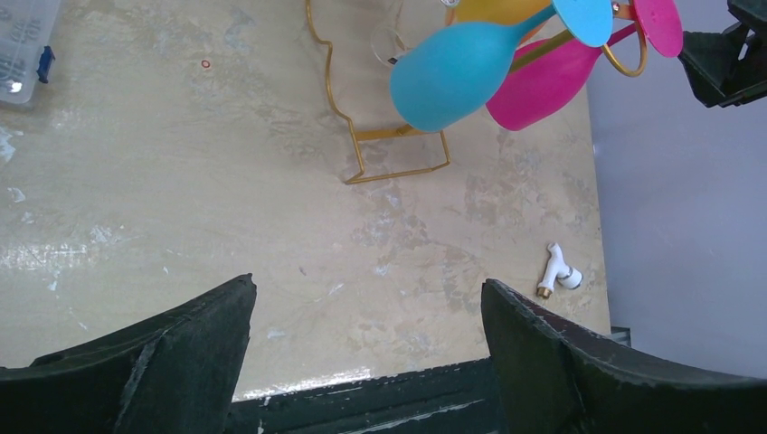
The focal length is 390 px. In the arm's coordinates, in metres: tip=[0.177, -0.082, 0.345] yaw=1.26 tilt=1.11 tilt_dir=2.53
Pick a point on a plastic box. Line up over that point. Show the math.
Plastic box: pixel (30, 65)
Going straight down, the gripper lands at: (225, 288)
Gap right in the picture ~ -0.183 m
Gap up in the picture ~ 0.194 m
Picture right, in the arm's axes = (cos(yaw), sin(yaw)) = (cos(1.26), sin(1.26)) = (0.306, 0.952)
Picture up, in the arm's axes = (-sin(yaw), cos(yaw)) = (-0.952, 0.306)
Move = gap right * picture right + gap up * picture up = -0.183 * (0.306, 0.952) + 0.194 * (-0.952, 0.306) = (-0.241, -0.115) m
Goal = tip + move = (0.177, -0.082) + (-0.241, -0.115) = (-0.064, -0.197) m
Length of the move = sqrt((-0.241)**2 + (-0.115)**2) = 0.267 m
Lined up already (within 0.02 m)? 0.267 >= 0.02, so no
